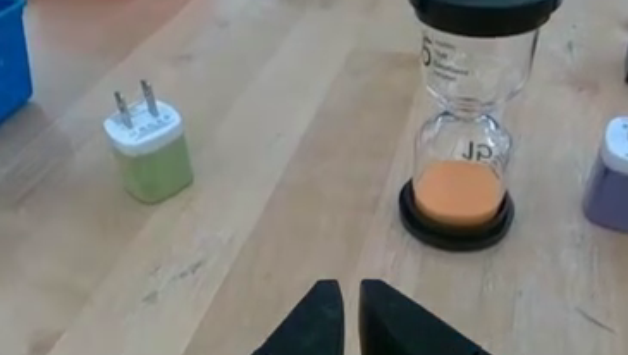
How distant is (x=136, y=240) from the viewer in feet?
0.761

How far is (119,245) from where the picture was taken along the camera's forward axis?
0.753 ft

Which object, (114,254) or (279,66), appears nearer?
(114,254)

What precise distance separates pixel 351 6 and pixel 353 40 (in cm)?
5.3

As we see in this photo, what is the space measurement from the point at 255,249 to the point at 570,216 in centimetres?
13.0

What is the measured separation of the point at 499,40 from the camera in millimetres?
169

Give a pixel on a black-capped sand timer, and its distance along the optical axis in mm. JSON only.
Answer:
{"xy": [475, 100], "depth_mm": 191}

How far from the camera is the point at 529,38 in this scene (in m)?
0.175

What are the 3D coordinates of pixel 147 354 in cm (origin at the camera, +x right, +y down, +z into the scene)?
(-5.8, 6.1, 18.8)

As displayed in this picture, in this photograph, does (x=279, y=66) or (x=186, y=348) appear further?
(x=279, y=66)

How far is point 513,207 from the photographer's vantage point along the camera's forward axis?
0.769 feet

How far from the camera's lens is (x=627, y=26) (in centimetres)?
35.7

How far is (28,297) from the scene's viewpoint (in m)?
0.210

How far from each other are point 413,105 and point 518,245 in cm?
10.7

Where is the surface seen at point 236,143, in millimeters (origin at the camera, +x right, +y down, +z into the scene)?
(-39, -17, 282)

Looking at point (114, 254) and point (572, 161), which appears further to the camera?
point (572, 161)

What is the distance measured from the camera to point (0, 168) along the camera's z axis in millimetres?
275

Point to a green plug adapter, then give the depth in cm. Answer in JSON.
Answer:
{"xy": [152, 147], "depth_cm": 23.3}

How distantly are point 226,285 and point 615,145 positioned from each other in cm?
15.5
